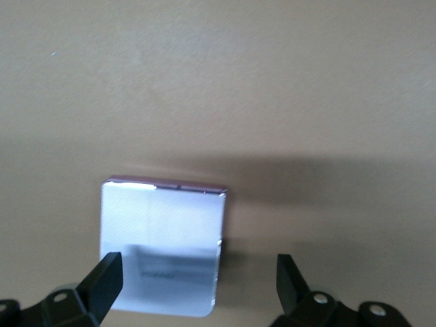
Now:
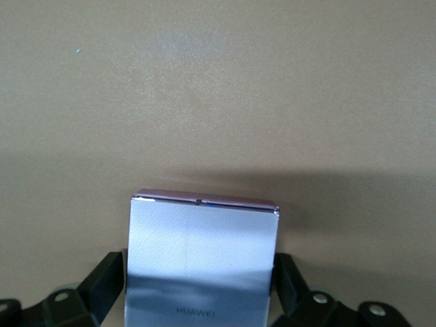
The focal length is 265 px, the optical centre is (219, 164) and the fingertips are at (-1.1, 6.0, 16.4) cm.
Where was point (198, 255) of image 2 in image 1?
[159, 229]
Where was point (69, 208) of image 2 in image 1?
[51, 191]
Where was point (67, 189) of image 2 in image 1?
[48, 175]
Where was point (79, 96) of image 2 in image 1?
[55, 94]
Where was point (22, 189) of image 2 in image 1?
[8, 175]
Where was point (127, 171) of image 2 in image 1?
[100, 159]
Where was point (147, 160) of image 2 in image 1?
[117, 150]
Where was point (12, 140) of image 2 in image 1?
out of view
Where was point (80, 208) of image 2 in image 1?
[60, 191]
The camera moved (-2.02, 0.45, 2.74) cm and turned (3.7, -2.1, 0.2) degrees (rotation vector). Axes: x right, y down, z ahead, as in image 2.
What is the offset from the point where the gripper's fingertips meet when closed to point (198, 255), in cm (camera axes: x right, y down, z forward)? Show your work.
Same point in image 1: (159, 229)
Lens distortion: small
With the camera's turn undone = (159, 229) rotated by (-3.7, 2.1, -0.2) degrees = (168, 247)
Disparity in x = 168 - 198 = -30 px
Pixels from centre = 168 - 219 = -51 px
Depth = (focal length × move right - pixels from centre × move ahead) / disparity = (265 × (-2.02) - (-51) × 2.74) / (-30) = (-535.3 - (-139.74)) / (-30) = -395.56 / (-30) = 13.2 cm
Right of the camera = (x - centre x) × depth / focal length = (198 - 219) × 13.2 / 265 = -1.0 cm
Down from the camera = (y - centre y) × depth / focal length = (255 - 164) × 13.2 / 265 = 4.5 cm
Offset = (right, down, depth) - fingertips = (-1.0, 4.5, 13.2) - (-1.1, 6.0, 16.4) = (0.1, -1.5, -3.2) cm
Between the fingers? maybe
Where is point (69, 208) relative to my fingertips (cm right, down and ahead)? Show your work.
Same point in image 1: (51, 191)
Lens distortion: small
With the camera's turn undone = (51, 191) rotated by (-3.7, 2.1, -0.2) degrees = (63, 208)
Disparity in x = 63 - 69 = -6 px, too small to triangulate
Depth by eye ≈ 15.3 cm
Right of the camera ≈ -8.8 cm
Down from the camera ≈ 2.6 cm
Offset = (right, down, depth) - fingertips = (-8.8, 2.6, 15.3) - (-1.1, 6.0, 16.4) = (-7.7, -3.4, -1.1) cm
Between the fingers? no
